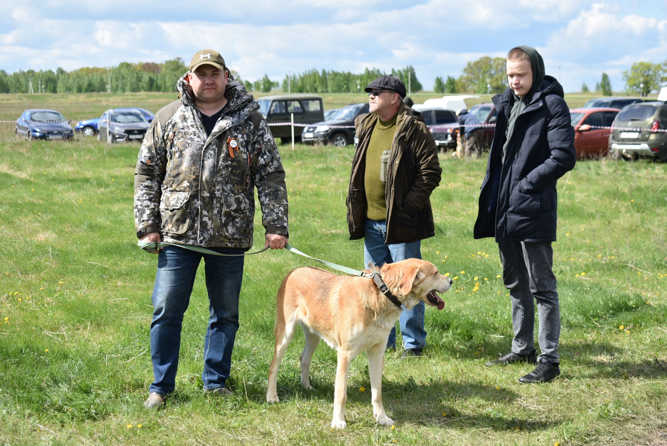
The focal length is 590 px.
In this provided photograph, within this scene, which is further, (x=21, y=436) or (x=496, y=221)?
(x=496, y=221)

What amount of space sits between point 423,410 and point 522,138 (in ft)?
6.73

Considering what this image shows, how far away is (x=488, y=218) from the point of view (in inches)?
181

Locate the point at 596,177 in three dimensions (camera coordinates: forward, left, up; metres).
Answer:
(12.70, -5.70, 0.99)

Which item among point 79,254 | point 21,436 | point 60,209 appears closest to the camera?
point 21,436

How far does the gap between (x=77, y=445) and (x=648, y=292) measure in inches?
230

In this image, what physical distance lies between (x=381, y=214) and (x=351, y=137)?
15.8 metres

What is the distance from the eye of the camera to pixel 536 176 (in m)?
4.07

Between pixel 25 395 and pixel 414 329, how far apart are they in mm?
2876

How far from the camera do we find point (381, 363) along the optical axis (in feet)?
12.3

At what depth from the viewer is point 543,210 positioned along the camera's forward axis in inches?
164

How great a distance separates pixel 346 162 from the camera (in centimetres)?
1450

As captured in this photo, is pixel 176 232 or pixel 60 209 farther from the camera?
pixel 60 209

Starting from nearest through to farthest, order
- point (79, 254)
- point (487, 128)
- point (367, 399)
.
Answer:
point (367, 399), point (79, 254), point (487, 128)

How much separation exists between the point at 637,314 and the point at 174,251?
14.6 feet

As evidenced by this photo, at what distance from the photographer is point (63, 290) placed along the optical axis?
5.98m

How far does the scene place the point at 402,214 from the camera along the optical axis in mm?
4523

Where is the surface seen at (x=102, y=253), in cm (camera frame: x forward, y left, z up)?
(725, 286, -38)

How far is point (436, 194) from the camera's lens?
37.1ft

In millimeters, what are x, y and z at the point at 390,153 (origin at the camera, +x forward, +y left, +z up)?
(4512, -442, 535)

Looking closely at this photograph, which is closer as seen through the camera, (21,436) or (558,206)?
(21,436)

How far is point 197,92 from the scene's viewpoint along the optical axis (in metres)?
3.65

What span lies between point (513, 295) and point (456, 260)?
272 centimetres
